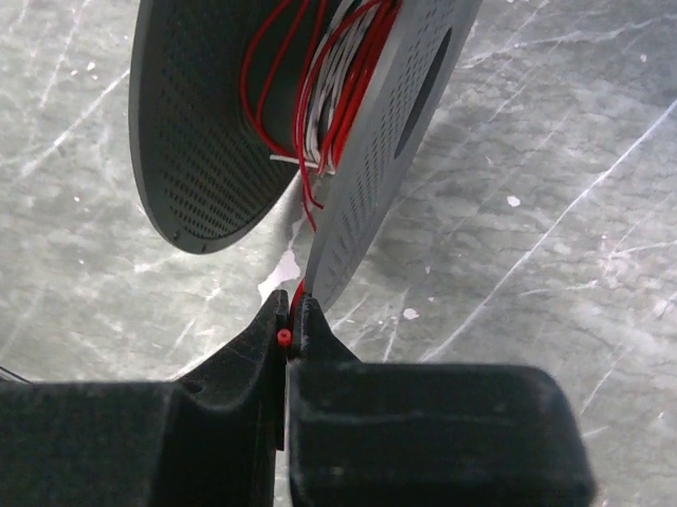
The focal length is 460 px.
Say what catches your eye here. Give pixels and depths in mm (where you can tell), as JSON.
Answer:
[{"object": "red wire", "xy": [284, 337]}, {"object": "spool", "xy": [206, 127], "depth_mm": 167}]

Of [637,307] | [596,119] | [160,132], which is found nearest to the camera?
[160,132]

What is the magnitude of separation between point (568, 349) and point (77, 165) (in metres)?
0.336

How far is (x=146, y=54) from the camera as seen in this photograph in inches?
4.94

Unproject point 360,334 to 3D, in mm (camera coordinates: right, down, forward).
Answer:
(12, 48, 275)

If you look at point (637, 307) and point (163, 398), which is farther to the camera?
point (637, 307)

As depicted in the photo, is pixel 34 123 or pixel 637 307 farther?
pixel 34 123

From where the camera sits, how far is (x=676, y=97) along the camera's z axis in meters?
0.299

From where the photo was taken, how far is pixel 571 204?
11.29 inches

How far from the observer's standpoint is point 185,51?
0.141m

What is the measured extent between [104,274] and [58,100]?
0.137 metres

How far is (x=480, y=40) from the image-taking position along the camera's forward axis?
1.029ft

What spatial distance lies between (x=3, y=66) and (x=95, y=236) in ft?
0.530

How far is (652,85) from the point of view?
0.301m

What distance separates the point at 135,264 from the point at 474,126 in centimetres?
23.7

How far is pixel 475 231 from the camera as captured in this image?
0.286 metres

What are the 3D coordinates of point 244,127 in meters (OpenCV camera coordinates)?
(-0.039, -0.053, 0.189)

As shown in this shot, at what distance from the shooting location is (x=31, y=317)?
0.941 feet
